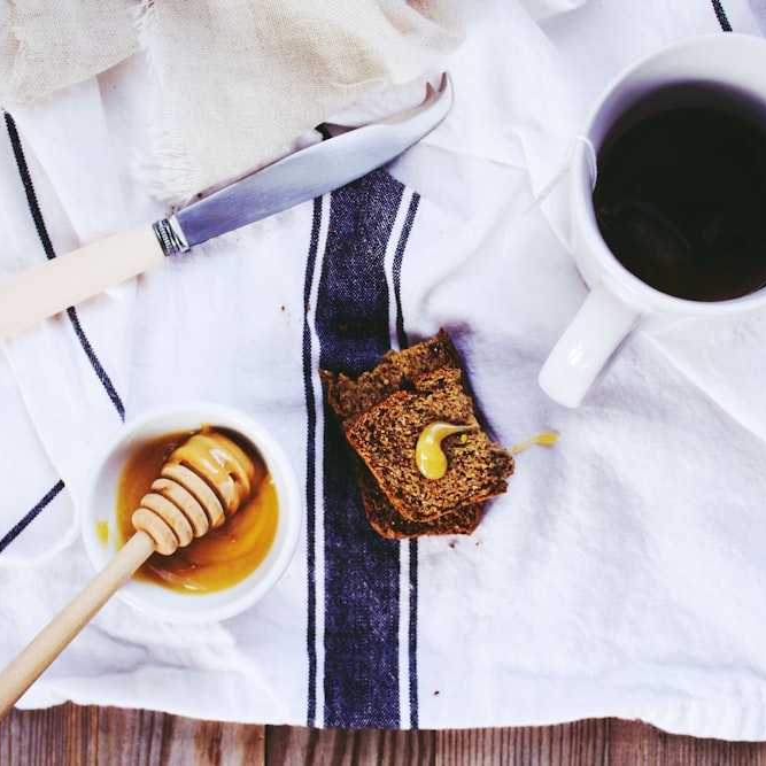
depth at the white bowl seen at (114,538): 15 in
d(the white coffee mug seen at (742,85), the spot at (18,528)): 11 in
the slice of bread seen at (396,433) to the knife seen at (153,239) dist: 4 in
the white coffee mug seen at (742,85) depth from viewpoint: 14 in
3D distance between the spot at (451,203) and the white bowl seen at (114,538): 7 in
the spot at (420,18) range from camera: 16 in
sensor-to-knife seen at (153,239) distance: 16 in
